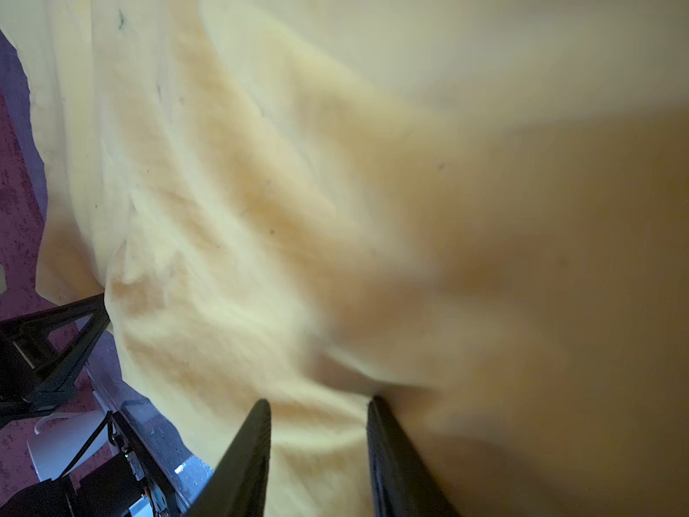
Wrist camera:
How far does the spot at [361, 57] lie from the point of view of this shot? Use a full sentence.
The camera sees the spot at [361, 57] at a depth of 62 mm.
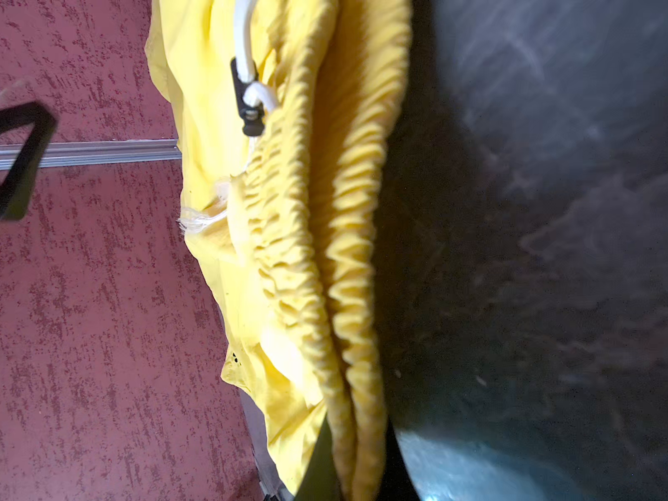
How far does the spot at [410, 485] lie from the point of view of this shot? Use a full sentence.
The camera sees the spot at [410, 485] at a depth of 61 mm.
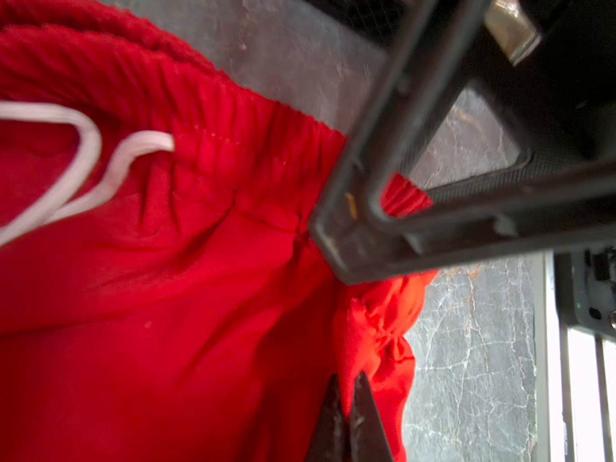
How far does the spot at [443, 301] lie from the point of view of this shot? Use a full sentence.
The camera sees the spot at [443, 301] at a depth of 156 mm.
